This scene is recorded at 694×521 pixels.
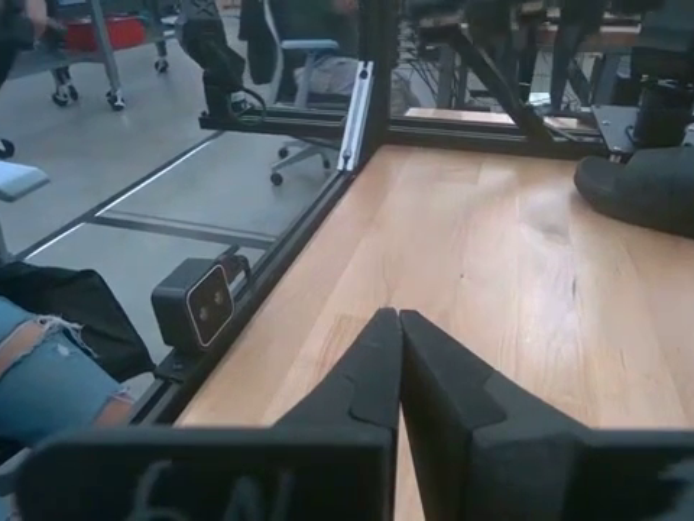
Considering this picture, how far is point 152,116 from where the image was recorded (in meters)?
3.794

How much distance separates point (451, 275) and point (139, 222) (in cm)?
218.0

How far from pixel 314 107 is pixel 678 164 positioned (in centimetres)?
50.5

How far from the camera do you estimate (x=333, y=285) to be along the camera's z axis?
385 mm

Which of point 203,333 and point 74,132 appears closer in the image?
point 203,333

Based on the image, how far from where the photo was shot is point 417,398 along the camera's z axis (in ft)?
0.277

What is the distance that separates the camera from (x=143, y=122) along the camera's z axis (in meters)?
3.647

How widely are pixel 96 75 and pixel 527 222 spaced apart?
18.828ft

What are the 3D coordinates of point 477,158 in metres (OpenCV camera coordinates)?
(0.172, -0.134, 0.612)

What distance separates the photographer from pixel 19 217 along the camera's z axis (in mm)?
2331

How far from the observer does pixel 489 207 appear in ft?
1.624

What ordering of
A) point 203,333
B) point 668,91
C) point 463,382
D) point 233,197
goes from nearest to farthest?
point 463,382, point 203,333, point 668,91, point 233,197

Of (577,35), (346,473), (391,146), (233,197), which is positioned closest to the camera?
(346,473)

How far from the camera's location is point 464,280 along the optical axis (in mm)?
384

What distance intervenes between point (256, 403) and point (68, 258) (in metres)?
2.063

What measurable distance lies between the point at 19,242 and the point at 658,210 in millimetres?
2449

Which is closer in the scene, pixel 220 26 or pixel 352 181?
pixel 352 181

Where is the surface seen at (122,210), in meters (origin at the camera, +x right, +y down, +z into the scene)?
(-1.138, -0.253, 2.388)

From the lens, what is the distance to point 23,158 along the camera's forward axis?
304.6cm

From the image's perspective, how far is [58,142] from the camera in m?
3.287

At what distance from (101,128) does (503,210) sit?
12.463ft

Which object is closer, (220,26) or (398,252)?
(398,252)

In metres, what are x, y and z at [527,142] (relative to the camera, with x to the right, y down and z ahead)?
(0.235, -0.154, 0.605)
